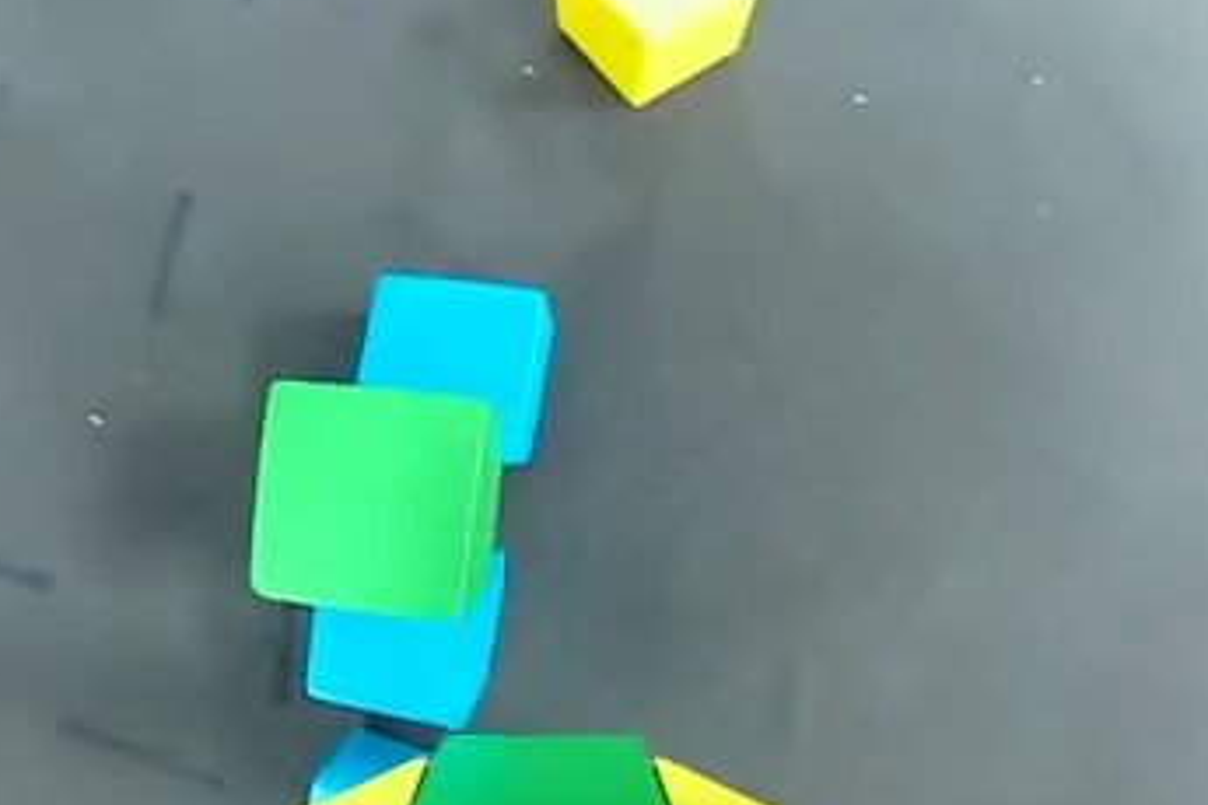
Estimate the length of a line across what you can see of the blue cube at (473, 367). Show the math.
Real size: about 3.2 cm
Opposite edges: (362, 348), (545, 380)
Size in pixels = sqrt((545 - 362)^2 + (380 - 348)^2) = 186 px
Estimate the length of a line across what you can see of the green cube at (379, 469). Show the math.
Real size: about 2.9 cm
Opposite edges: (365, 609), (388, 390)
Size in pixels = sqrt((388 - 365)^2 + (609 - 390)^2) = 220 px
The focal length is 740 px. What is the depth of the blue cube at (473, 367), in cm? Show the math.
Distance = focal length * real size / size in pixels = 740 * 3.2 / 186 = 12.7 cm
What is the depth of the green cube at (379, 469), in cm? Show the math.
Distance = focal length * real size / size in pixels = 740 * 2.9 / 220 = 9.8 cm
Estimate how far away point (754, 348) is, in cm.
15.0
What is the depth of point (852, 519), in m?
0.150
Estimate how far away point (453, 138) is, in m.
0.151
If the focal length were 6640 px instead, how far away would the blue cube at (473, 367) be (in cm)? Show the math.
Distance = focal length * real size / size in pixels = 6640 * 3.2 / 186 = 114.2 cm
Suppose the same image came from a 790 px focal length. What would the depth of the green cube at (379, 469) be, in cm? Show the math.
Distance = focal length * real size / size in pixels = 790 * 2.9 / 220 = 10.4 cm
